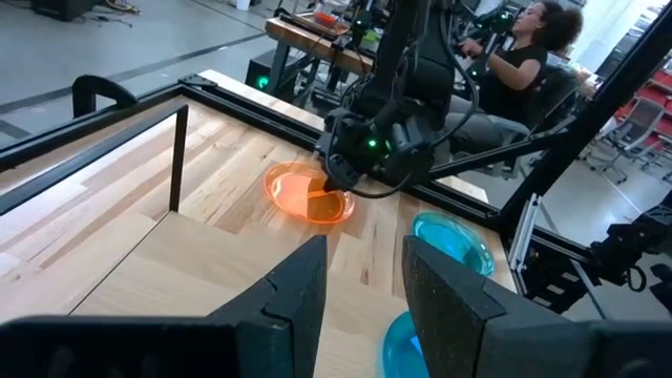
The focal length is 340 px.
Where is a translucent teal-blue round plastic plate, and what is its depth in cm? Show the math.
Location: (437, 229)
Edge pixels: (417, 216), (492, 261)
Size in pixels = sqrt((492 - 417)^2 + (261 - 216)^2) = 87 px
True size ≈ 16.1 cm
Depth = focal length * true size / size in pixels = 340 * 16.1 / 87 = 62.9 cm
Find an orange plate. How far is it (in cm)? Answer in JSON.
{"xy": [295, 180], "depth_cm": 62.1}
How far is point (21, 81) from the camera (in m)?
2.008
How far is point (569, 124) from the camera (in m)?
0.603
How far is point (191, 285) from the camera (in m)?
0.325
